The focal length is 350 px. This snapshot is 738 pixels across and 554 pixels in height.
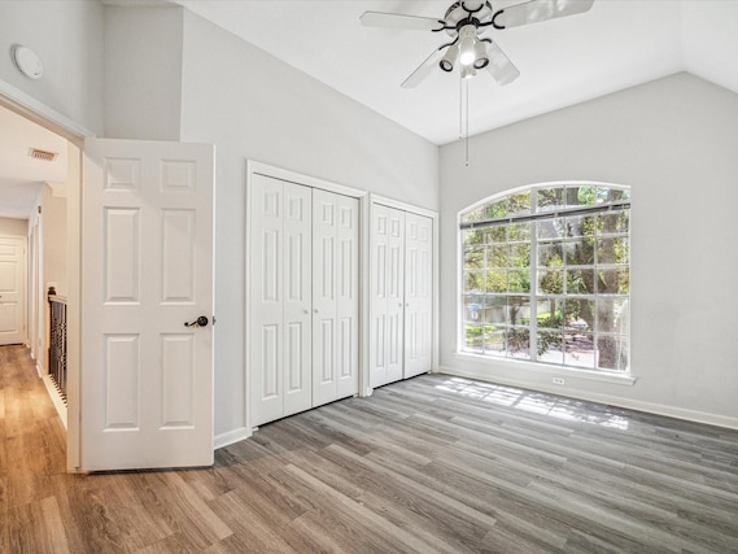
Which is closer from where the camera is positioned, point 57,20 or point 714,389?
point 57,20

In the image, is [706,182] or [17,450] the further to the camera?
[706,182]

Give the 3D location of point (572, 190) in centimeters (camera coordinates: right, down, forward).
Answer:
(225, -96, 390)

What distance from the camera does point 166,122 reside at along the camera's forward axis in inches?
95.9

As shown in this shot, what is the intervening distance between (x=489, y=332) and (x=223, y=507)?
11.7 feet

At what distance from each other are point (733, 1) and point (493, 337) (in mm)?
3452

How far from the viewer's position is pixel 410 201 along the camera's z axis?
4445 millimetres

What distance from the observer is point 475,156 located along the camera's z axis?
179 inches

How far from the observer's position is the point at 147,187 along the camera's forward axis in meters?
2.25

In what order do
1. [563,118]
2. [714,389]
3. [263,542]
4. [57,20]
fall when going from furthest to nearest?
[563,118] → [714,389] → [57,20] → [263,542]

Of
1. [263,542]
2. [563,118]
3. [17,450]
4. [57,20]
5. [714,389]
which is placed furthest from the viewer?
[563,118]

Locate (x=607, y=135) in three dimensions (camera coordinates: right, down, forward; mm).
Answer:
(2453, -1455, 3626)

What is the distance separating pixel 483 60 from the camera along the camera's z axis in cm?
243

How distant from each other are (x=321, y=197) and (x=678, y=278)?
3437mm

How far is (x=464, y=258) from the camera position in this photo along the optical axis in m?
4.78

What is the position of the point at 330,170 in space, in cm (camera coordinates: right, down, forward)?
(-39, -106, 348)

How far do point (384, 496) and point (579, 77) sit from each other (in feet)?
12.6

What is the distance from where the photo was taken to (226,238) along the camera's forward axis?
267cm

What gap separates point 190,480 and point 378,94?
3.68 meters

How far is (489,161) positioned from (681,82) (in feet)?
5.98

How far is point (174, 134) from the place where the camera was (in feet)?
7.97

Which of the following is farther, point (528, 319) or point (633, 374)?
point (528, 319)

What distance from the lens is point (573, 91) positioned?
11.6 feet
